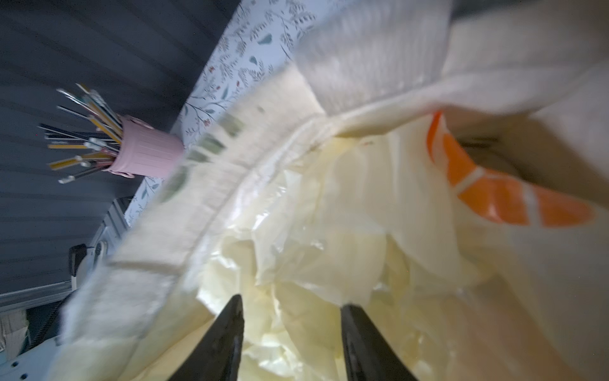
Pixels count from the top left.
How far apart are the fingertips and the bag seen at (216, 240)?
5.3 cm.
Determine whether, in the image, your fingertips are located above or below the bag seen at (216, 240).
Below.
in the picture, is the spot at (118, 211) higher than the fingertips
Yes.
